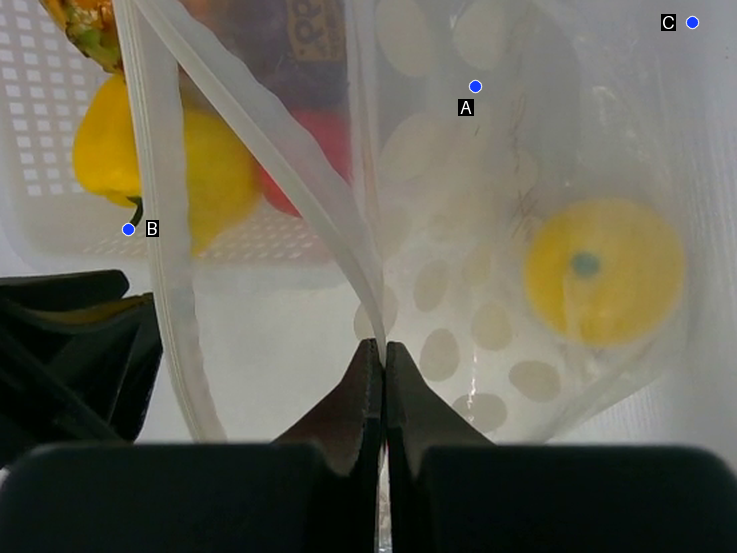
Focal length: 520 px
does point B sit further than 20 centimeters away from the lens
yes

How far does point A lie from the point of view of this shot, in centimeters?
31.0 centimeters

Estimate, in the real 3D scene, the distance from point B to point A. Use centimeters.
25.3 centimeters

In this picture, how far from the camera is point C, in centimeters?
26.9 centimeters

